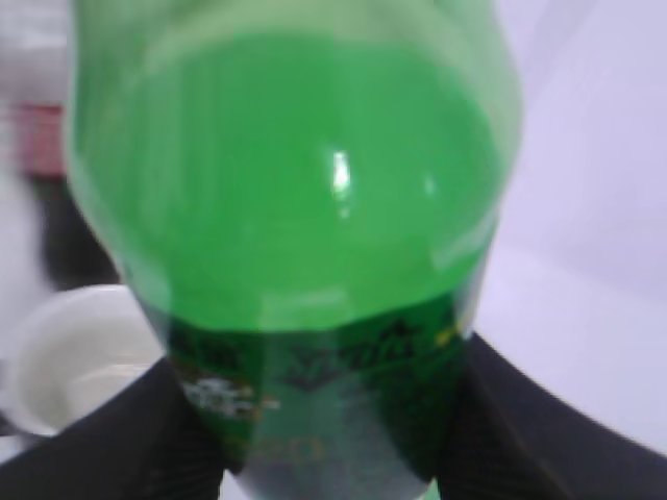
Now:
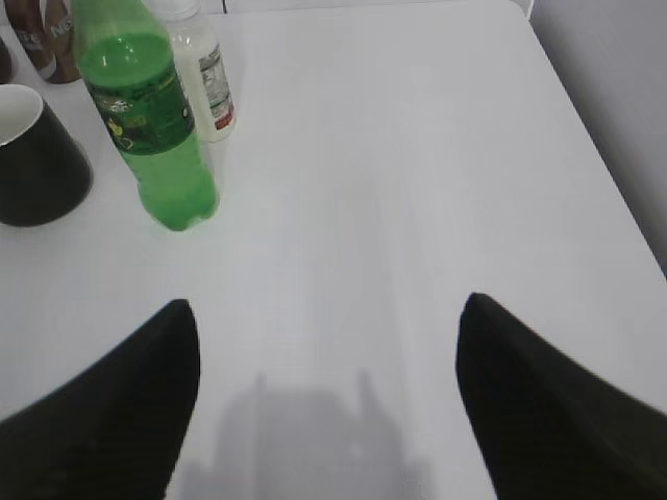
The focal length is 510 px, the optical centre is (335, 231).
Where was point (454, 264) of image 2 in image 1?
out of view
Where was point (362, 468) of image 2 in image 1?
out of view
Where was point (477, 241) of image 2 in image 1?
out of view
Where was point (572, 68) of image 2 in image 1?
out of view
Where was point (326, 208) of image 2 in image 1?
out of view
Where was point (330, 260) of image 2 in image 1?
out of view
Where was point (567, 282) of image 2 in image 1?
out of view
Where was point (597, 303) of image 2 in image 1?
out of view
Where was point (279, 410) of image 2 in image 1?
out of view
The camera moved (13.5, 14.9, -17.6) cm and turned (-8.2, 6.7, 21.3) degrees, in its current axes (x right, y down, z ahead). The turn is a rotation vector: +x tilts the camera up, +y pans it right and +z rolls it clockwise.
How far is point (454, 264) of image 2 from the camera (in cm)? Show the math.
Match in image 1: out of view, so can't triangulate
Depth ≈ 39.7 cm
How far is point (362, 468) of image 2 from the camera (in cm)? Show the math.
Match in image 1: out of view, so can't triangulate
Depth ≈ 31.1 cm
